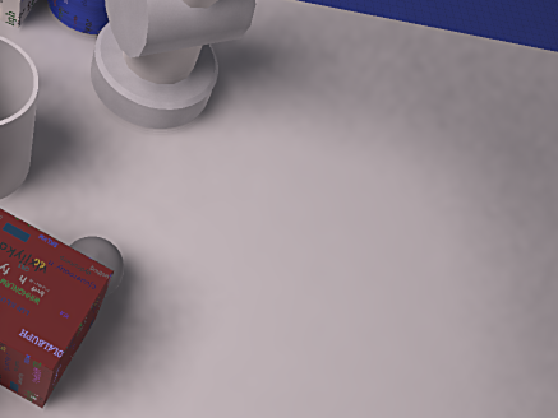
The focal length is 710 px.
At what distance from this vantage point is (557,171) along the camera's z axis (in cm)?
74.5

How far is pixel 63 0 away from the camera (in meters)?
0.593

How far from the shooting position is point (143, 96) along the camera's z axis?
1.861ft

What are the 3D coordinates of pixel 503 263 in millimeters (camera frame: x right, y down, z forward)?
(194, 48, 660)

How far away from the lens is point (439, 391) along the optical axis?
571mm

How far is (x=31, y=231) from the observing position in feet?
1.381

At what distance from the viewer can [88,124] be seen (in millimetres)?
577

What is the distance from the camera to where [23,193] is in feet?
1.721

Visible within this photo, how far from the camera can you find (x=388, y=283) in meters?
0.605

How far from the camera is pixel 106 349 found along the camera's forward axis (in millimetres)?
489
